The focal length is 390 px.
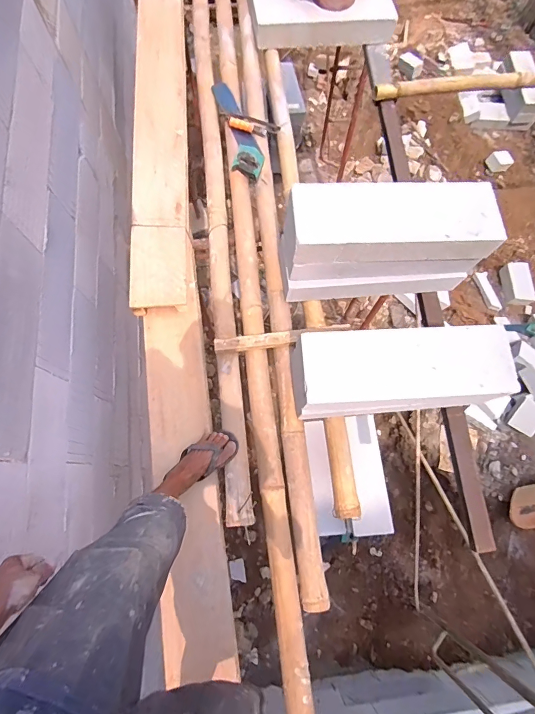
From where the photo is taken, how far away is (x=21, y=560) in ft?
1.725

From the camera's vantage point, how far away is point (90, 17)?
168.9 centimetres

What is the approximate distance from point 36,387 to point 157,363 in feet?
1.055

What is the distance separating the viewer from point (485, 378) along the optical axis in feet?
3.453

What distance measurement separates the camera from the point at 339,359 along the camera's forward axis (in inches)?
41.82

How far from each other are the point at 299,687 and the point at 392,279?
3.662ft

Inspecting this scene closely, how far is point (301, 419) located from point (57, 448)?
694 mm

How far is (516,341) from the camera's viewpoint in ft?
8.241

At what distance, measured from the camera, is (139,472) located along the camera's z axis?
1741mm

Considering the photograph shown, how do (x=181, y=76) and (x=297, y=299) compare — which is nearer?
(x=297, y=299)

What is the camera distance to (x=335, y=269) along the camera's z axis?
1.141 meters

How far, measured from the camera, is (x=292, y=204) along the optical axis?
3.396 feet

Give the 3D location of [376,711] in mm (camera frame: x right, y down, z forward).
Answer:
(531, 1732, 1892)

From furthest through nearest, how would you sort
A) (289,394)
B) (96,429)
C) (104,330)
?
(104,330) > (96,429) > (289,394)

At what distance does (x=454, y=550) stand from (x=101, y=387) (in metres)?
2.299

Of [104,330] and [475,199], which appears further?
[104,330]

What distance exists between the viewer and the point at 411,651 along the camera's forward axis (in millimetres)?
2275

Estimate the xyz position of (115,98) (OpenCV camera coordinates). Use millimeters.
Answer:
(-749, -1271, 1899)

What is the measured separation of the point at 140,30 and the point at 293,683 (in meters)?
2.125

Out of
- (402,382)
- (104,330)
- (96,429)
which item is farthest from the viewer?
(104,330)

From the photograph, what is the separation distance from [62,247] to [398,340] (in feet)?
3.575

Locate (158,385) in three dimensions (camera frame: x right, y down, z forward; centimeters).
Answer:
(-33.0, 8.8, 117.0)

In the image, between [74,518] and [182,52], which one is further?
[182,52]
